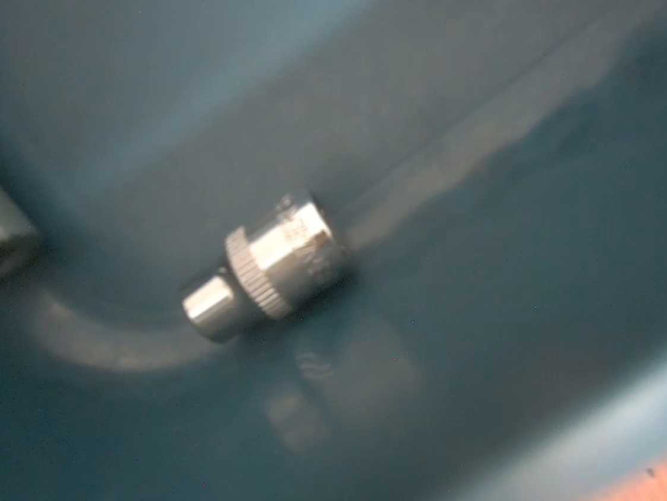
Q1. From end to end, how long is the short socket near x=288, y=255? A rough figure will do.
A1. 29 millimetres.

Q2. I'm curious how wide the short socket near x=288, y=255 is. A rough figure will do.
A2. 16 millimetres.

